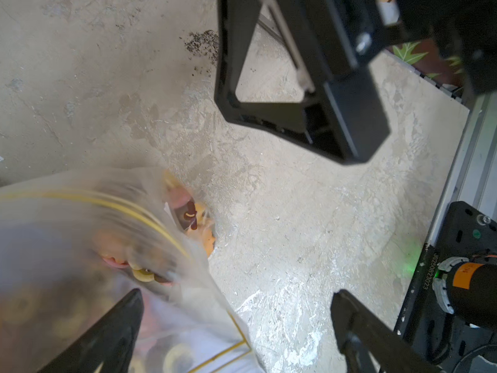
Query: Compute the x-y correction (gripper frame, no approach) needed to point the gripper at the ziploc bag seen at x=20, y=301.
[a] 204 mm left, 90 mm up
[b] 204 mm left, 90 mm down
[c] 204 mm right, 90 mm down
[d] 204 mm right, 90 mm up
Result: [b]
